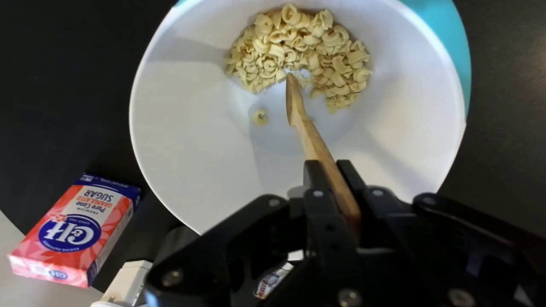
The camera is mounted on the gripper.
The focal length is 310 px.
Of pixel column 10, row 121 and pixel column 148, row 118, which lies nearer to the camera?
pixel column 148, row 118
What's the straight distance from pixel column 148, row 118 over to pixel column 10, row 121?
0.357 m
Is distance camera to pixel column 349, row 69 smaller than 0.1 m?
no
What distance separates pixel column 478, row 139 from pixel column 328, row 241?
0.431 m
